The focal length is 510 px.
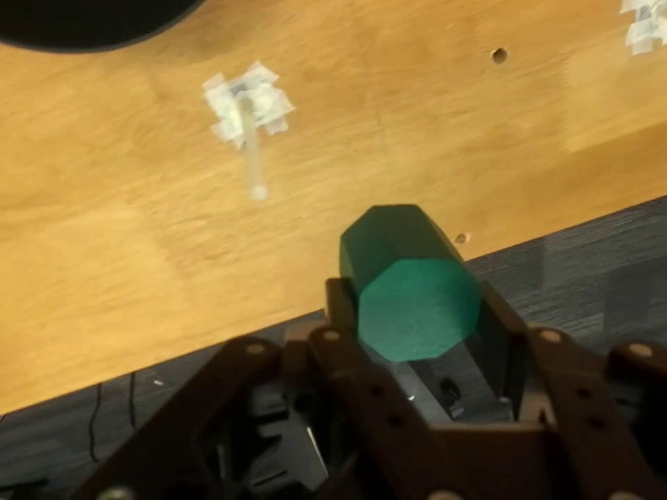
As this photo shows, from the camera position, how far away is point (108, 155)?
301 mm

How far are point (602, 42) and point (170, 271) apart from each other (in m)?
0.32

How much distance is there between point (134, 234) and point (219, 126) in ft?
0.32

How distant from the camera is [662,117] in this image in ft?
1.18

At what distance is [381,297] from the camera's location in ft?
0.48

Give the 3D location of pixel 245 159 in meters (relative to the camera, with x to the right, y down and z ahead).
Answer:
(-0.056, -0.057, 0.320)

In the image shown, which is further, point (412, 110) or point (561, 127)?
point (561, 127)

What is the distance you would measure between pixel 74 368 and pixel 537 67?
0.40 m

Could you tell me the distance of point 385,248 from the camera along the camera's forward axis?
15.1 centimetres

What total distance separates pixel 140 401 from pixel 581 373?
5.393ft

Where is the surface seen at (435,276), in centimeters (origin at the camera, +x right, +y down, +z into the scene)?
(2.9, 0.7, 14.5)

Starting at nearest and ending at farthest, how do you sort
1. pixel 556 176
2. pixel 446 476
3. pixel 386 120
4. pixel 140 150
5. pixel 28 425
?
pixel 446 476
pixel 140 150
pixel 386 120
pixel 556 176
pixel 28 425

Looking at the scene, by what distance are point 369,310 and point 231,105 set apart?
19.4 centimetres

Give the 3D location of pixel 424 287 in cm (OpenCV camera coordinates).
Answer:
(2.6, 1.1, 14.7)

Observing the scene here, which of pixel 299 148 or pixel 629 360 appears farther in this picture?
pixel 299 148

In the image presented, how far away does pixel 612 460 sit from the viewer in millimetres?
78

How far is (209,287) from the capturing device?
0.37m

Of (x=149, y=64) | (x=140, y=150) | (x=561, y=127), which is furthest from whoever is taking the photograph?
(x=561, y=127)

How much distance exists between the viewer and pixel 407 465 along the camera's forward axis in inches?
2.99

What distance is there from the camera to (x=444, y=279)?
0.15 metres

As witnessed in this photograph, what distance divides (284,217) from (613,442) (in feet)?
0.93

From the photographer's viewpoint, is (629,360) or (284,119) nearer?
(629,360)

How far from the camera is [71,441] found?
1.60 metres
